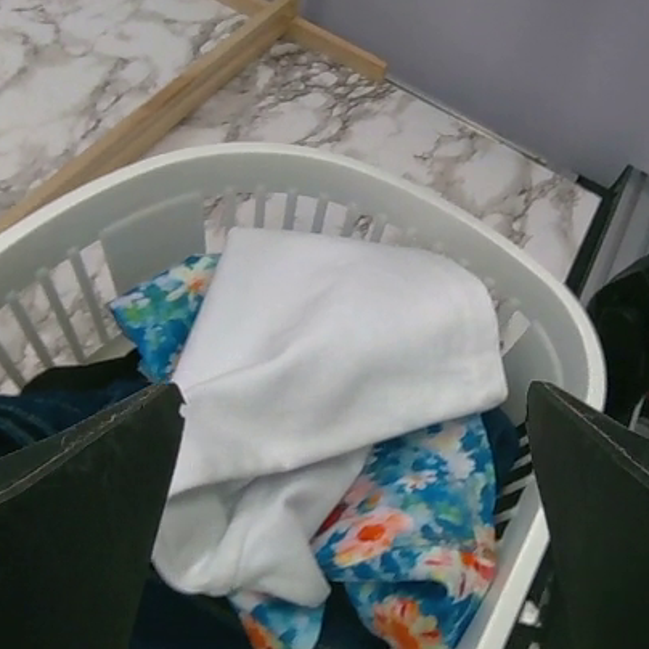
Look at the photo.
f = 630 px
Report fingertip-to-white garment at column 330, row 347 range.
Answer:
168 millimeters
The gripper needs to line up with the basket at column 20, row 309; what side-to-side move does that take?
Answer:
left: 201 millimeters
would 190 millimeters of forward travel leave the gripper short of the basket
Answer:
no
